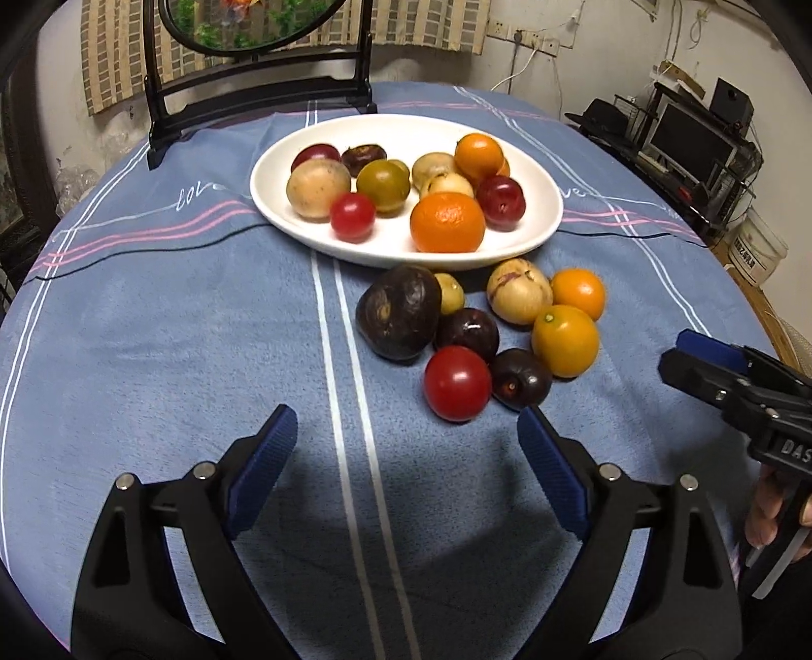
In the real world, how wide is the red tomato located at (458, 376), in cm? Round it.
Roughly 3 cm.
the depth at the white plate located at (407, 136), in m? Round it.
Roughly 0.30 m.
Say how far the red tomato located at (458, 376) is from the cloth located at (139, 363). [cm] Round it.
Roughly 18 cm.
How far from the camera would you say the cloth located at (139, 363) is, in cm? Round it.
Roughly 13 cm.
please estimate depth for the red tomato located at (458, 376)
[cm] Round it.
Roughly 12 cm.
